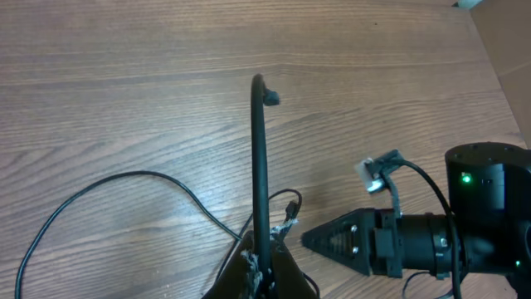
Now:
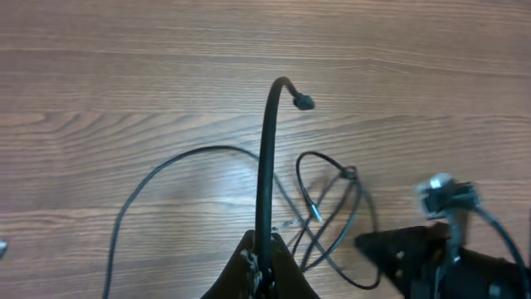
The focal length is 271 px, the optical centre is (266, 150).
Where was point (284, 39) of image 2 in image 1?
[193, 54]
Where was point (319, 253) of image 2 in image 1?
hidden
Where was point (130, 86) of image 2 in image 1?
[23, 121]
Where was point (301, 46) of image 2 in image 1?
[212, 59]
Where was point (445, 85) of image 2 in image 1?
[352, 81]
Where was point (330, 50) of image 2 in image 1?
[241, 59]
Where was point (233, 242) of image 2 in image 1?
[166, 267]
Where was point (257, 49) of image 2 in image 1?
[166, 66]
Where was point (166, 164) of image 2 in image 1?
[78, 199]
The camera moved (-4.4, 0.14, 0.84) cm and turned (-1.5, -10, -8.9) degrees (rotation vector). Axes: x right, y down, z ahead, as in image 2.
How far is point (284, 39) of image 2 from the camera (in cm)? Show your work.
Same point in image 1: (193, 54)
Lens distortion: small
Corrected for the turn = (193, 54) rotated by (1.5, 10, 8.9) degrees = (257, 42)
Parallax in x = 257 - 284 = -27 px
Pixels from centre = 257 - 266 = -9 px
Depth = (focal length * move right - pixels from centre * move ahead) / parallax = (271 * (-4.4) - (-9) * 0.84) / (-27) = (-1192.4 - (-7.56)) / (-27) = -1184.84 / (-27) = 43.9 cm
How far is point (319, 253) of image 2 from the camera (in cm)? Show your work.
Same point in image 1: hidden, so can't triangulate
Estimated depth ~ 38.7 cm
